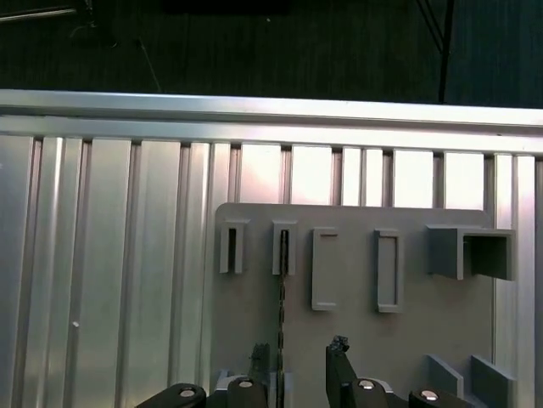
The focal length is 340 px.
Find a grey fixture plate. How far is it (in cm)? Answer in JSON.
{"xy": [356, 339], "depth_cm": 24.8}
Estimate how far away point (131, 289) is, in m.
0.258
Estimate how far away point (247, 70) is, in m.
1.080
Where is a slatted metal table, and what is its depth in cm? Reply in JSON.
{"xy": [102, 255], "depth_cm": 25.9}
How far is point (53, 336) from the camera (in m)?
0.257
